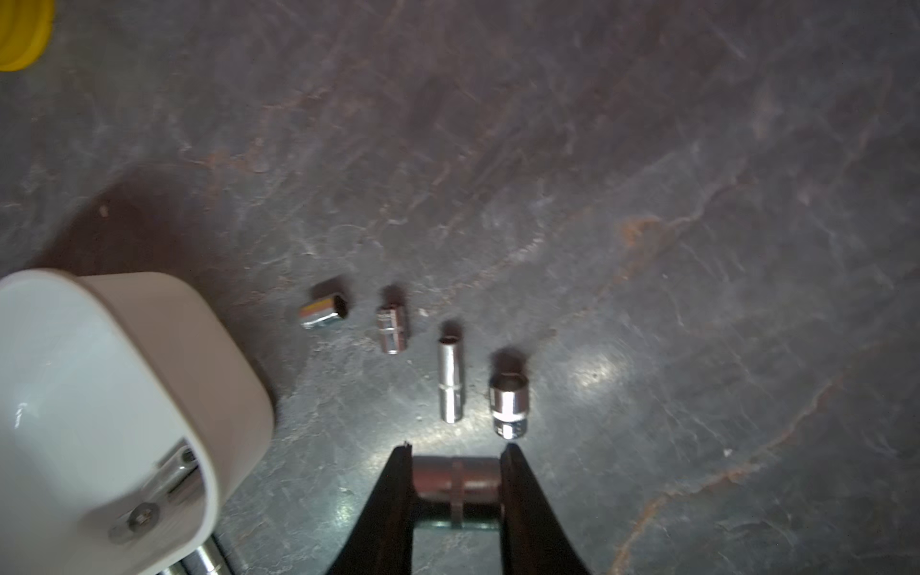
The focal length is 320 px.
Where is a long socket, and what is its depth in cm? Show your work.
Pixel: (448, 346)
Edge pixels: (450, 335), (452, 423)
Span in the image = sqrt((452 - 450)^2 + (423 - 335)^2) = 88 px
Real span: about 5.1 cm
Distance from the camera = focal length * real span / span in the image = 320 * 5.1 / 88 = 18.5 cm
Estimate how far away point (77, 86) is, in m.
0.211
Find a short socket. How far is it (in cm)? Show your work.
Pixel: (509, 400)
Edge pixels: (490, 406), (528, 406)
Span in the image = 528 - 490 = 38 px
Real span: about 2.2 cm
Distance from the camera = focal length * real span / span in the image = 320 * 2.2 / 38 = 18.5 cm
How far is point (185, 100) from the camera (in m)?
0.202
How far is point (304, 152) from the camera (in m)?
0.196
